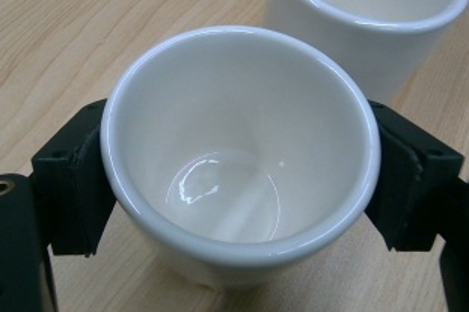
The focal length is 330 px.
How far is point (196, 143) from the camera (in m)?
0.123
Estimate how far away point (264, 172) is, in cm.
12.6
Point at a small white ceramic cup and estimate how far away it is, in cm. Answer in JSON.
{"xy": [240, 136], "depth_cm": 12.3}
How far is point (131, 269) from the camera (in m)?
0.122
